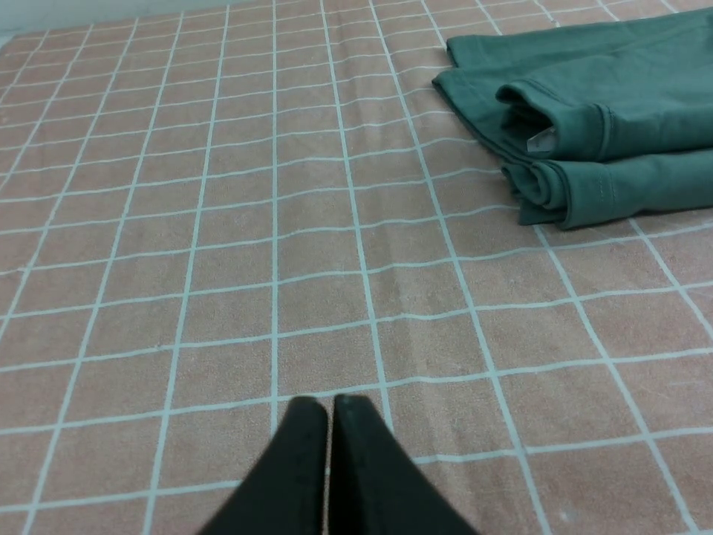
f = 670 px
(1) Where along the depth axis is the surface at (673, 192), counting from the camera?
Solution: 35 centimeters.
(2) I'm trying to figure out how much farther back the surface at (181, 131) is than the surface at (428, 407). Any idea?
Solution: 22 centimeters.
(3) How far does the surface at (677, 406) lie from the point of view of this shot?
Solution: 27 centimeters.
